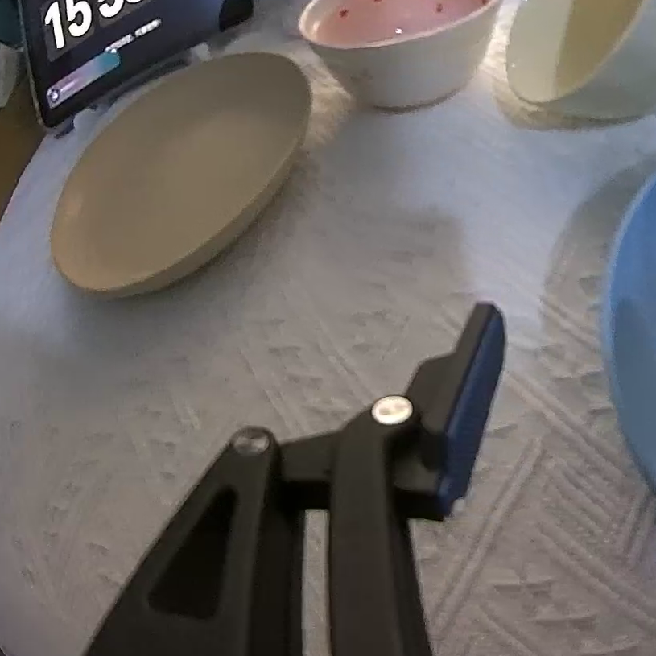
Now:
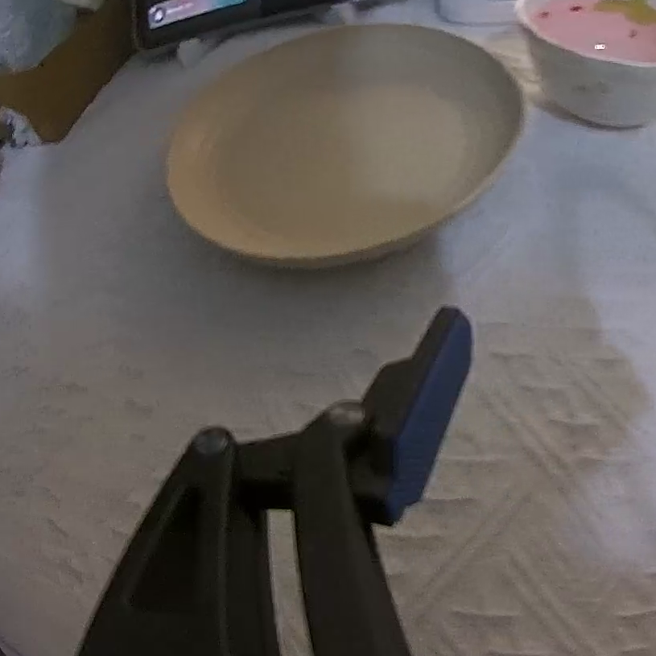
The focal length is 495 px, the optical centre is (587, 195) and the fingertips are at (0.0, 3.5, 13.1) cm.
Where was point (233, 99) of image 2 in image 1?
[103, 158]
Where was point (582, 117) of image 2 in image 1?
[376, 105]
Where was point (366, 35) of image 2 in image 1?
[204, 72]
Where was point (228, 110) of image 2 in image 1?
[98, 171]
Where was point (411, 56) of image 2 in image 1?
[229, 84]
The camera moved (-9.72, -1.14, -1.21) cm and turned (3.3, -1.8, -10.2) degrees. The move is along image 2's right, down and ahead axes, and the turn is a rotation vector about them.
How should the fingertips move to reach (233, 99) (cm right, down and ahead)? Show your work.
In image 1: (103, 158)
Lens distortion: too large to triangulate
Depth ≈ 23.0 cm
Right of the camera ≈ -20.7 cm
Down from the camera ≈ -5.6 cm
Offset = (right, down, depth) − fingertips = (-20.7, -5.6, 23.0) − (0.0, 3.5, 13.1) = (-20.7, -9.1, 9.9) cm
Between the fingers? no
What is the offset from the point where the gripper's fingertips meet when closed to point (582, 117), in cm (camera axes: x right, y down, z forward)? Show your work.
In image 1: (376, 105)
Lens distortion: too large to triangulate
Depth ≈ 27.0 cm
Right of the camera = (x − centre x) × depth ÷ focal length = (582 − 587) × 27.0 ÷ 495 = -0.3 cm
Down from the camera = (y − centre y) × depth ÷ focal length = (117 − 195) × 27.0 ÷ 495 = -4.3 cm
Offset = (right, down, depth) − fingertips = (-0.3, -4.3, 27.0) − (0.0, 3.5, 13.1) = (-0.3, -7.8, 13.9) cm
Between the fingers? no
